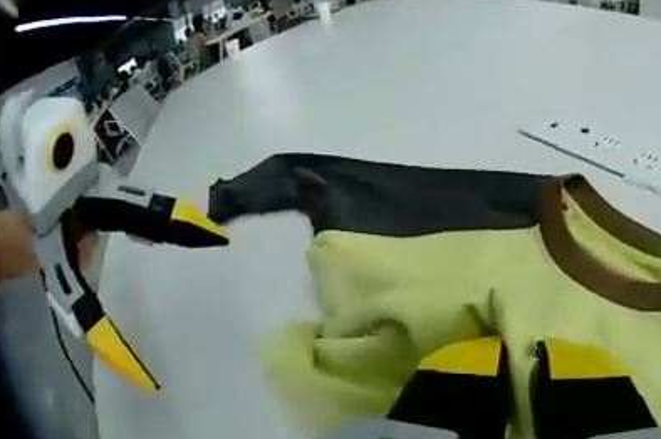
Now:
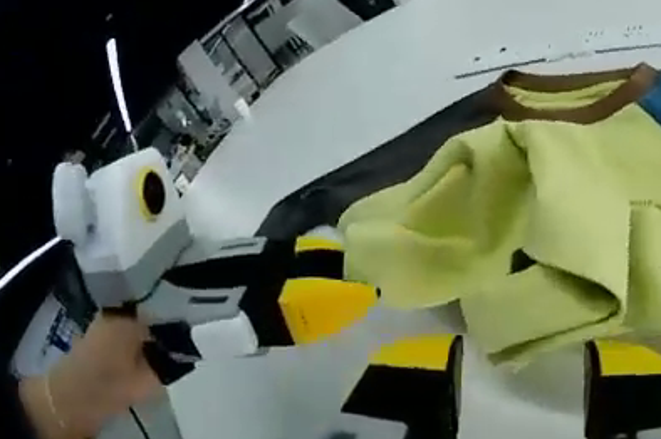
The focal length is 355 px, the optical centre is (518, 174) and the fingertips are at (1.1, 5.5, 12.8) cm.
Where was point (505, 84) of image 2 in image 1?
[565, 188]
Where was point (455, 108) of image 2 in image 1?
[499, 180]
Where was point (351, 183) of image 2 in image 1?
[354, 192]
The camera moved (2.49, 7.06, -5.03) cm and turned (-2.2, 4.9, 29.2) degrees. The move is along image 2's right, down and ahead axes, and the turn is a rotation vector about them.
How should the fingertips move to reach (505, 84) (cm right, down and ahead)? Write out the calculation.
Same point in image 1: (565, 188)
Lens distortion: small
Without the rotation = (565, 188) rotated by (2.2, -4.9, -29.2) degrees = (533, 158)
Parallax in y = 158 - 84 = 74 px
Pixels from centre = 158 - 174 = -16 px
Depth = (focal length * move down - pixels from centre * move ahead) / parallax = (355 * 7.06 - (-16) * (-5.03)) / 74 = (2506.3 - 80.48) / 74 = 2425.82 / 74 = 32.8 cm
Right of the camera ~ -1.2 cm
Down from the camera ~ -8.5 cm
From the fingertips = (right, down, depth) - fingertips = (-1.2, -8.5, 32.8) - (1.1, 5.5, 12.8) = (-2.3, -14.0, 20.0) cm
If I closed now, would that point be between the fingertips? no
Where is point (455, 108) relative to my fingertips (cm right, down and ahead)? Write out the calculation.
Same point in image 1: (499, 180)
Lens distortion: small
Without the rotation = (499, 180) rotated by (2.2, -4.9, -29.2) degrees = (472, 183)
Parallax in y = 183 - 108 = 75 px
Pixels from centre = 183 - 174 = 9 px
Depth = (focal length * move down - pixels from centre * move ahead) / parallax = (355 * 7.06 - 9 * (-5.03)) / 75 = (2506.3 - (-45.27)) / 75 = 2551.57 / 75 = 34.0 cm
Right of the camera ~ -6.2 cm
Down from the camera ~ -6.5 cm
From the fingertips = (right, down, depth) - fingertips = (-6.2, -6.5, 34.0) - (1.1, 5.5, 12.8) = (-7.3, -12.0, 21.2) cm
If I closed now, would that point be between the fingertips? no
